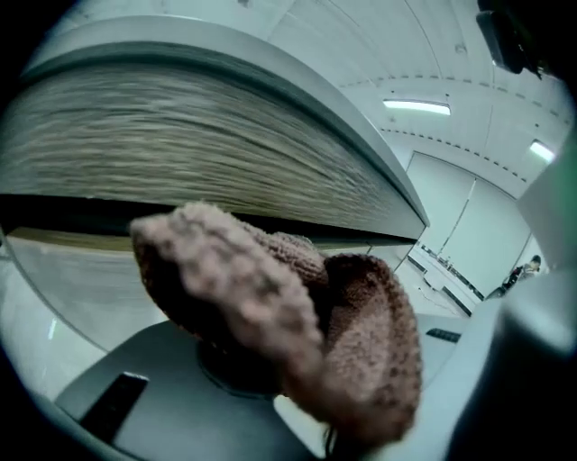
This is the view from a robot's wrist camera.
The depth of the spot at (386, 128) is 295.7 cm.
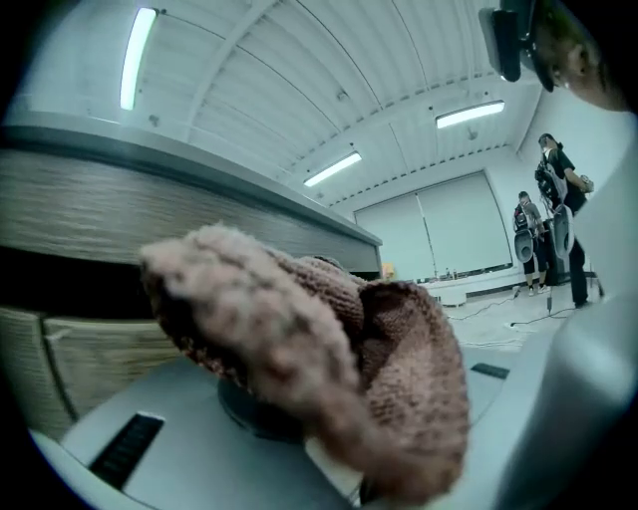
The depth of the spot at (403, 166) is 286.0 cm.
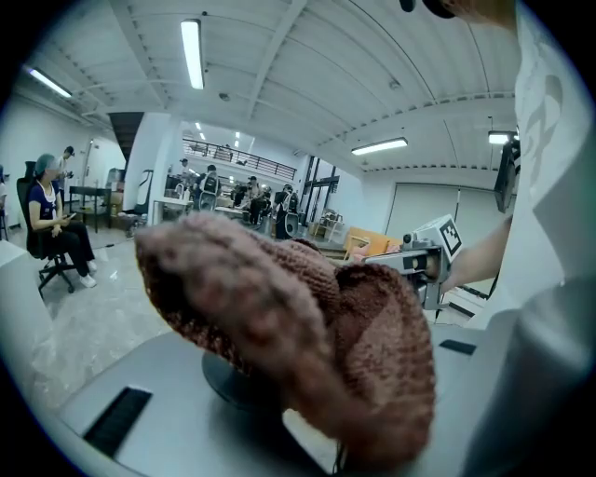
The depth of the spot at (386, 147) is 205.7 cm.
